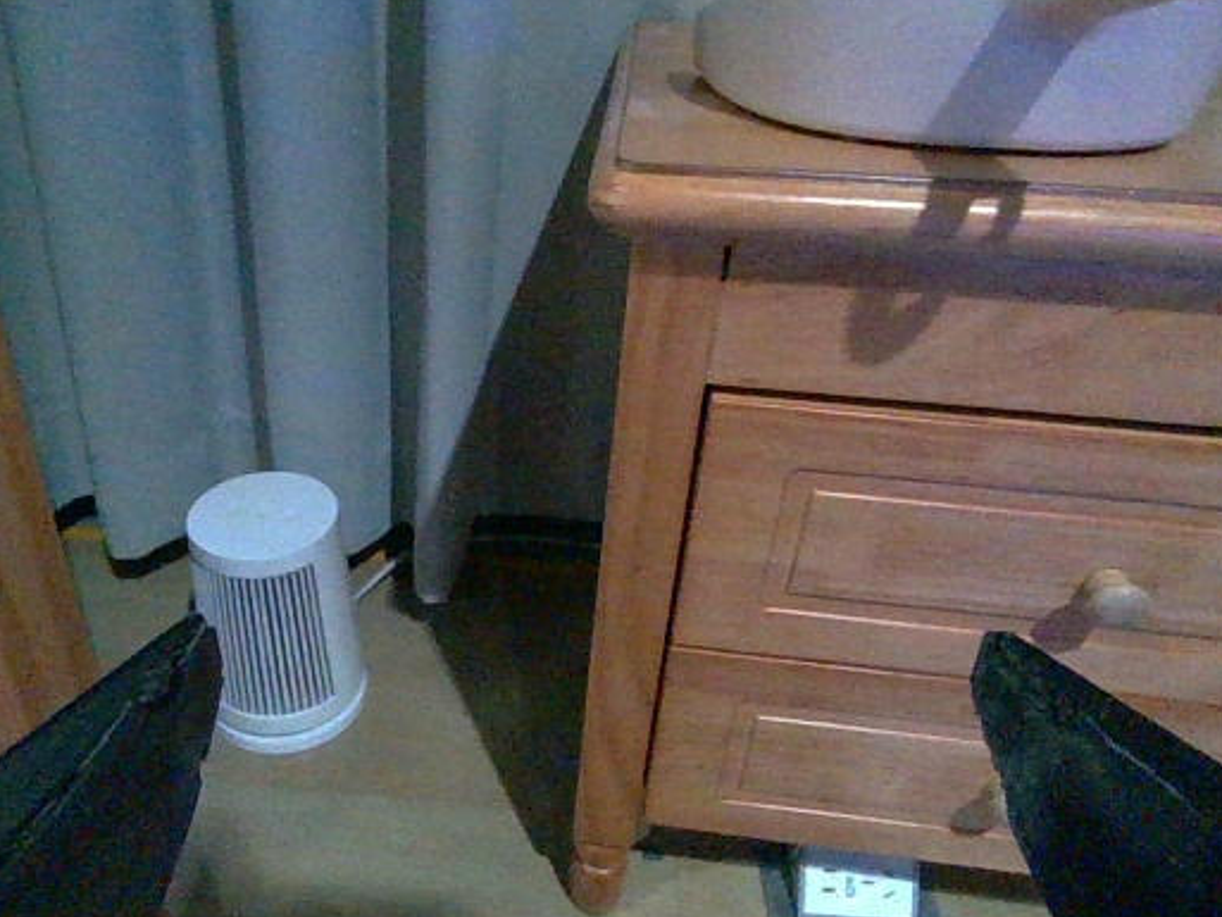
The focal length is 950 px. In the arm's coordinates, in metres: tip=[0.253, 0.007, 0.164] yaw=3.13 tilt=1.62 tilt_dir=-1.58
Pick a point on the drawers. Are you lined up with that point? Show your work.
Drawers: at (942, 568)
Spot straight below the gripper: below the picture
Gap right in the picture ≈ 0.186 m
Gap up in the picture ≈ 0.269 m
Picture right, in the arm's axes = (cos(yaw), sin(yaw)) = (cos(3.13), sin(3.13)) = (-1.000, 0.012)
Picture up, in the arm's axes = (-sin(yaw), cos(yaw)) = (-0.012, -1.000)
Move = gap right * picture right + gap up * picture up = 0.186 * (-1.000, 0.012) + 0.269 * (-0.012, -1.000) = (-0.189, -0.267) m
New position = tip + move = (0.253, 0.007) + (-0.189, -0.267) = (0.064, -0.260) m
Distance to move = sqrt((-0.189)^2 + (-0.267)^2) = 0.327 m
Lined up (within 0.02 m)? 0.327 >= 0.02, so no
